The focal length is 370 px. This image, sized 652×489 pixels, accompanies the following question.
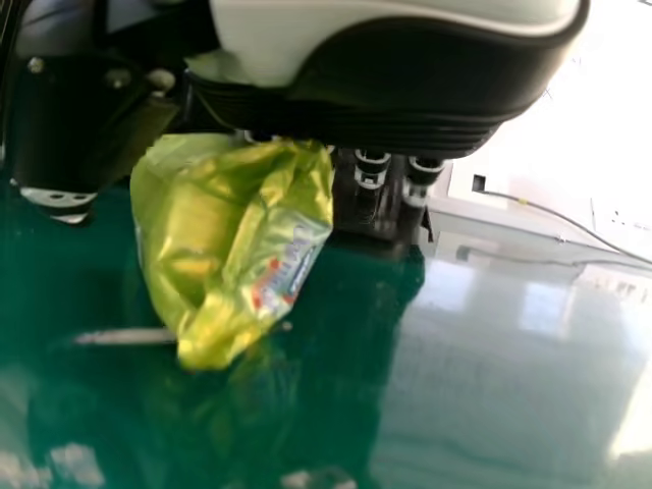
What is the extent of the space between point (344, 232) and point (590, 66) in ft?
2.265

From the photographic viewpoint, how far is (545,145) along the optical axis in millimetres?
646

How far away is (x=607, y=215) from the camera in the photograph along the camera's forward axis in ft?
1.958

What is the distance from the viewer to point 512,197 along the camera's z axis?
2.180ft

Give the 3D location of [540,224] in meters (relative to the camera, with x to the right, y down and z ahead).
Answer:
(0.376, 0.008, 0.639)

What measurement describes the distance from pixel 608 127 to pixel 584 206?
0.542 ft

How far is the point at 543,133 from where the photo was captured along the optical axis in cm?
64.6

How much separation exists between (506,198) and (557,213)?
0.104m

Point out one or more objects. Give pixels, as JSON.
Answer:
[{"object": "crinkled packet", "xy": [239, 246]}]

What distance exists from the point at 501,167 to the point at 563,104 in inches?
7.17

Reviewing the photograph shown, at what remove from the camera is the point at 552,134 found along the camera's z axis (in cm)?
63.9

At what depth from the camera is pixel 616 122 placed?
0.588m

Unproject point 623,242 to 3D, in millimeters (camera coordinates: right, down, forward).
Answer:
(535, 43, 576)

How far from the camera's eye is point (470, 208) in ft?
2.246

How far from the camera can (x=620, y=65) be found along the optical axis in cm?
57.0
